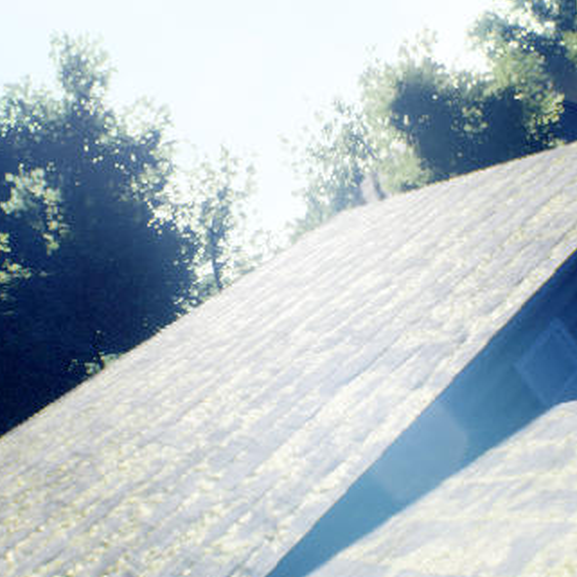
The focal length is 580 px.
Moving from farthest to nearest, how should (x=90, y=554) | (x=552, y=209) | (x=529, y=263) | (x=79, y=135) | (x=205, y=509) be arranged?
(x=79, y=135) > (x=552, y=209) > (x=529, y=263) > (x=90, y=554) > (x=205, y=509)

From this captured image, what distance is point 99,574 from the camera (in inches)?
157

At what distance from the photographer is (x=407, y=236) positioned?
26.9 feet

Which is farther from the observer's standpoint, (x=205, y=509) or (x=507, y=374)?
(x=507, y=374)

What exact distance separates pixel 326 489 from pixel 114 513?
215 centimetres

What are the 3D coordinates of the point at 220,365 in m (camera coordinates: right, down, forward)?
(-0.80, 0.94, 7.02)

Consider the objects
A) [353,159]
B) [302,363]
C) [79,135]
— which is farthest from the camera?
[353,159]

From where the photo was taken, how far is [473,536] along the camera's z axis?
7.94ft

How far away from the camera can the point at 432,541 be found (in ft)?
8.53

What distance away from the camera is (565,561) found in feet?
6.06

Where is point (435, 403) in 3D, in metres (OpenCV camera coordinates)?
(1.05, 0.82, 3.98)

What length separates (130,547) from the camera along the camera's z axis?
13.5ft

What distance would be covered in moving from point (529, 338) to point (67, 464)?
17.8ft

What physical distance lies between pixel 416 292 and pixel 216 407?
2.35 metres

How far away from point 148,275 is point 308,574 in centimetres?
4136

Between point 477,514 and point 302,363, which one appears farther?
point 302,363

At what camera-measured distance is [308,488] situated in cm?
363

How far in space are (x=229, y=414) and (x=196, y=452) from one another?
1.75ft

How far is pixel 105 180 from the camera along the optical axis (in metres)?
43.8

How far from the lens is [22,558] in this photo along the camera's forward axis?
488 cm

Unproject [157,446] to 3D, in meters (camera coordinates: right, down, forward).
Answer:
(-1.25, 1.53, 5.63)

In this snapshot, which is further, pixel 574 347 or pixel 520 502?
pixel 574 347

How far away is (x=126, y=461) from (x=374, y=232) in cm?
550
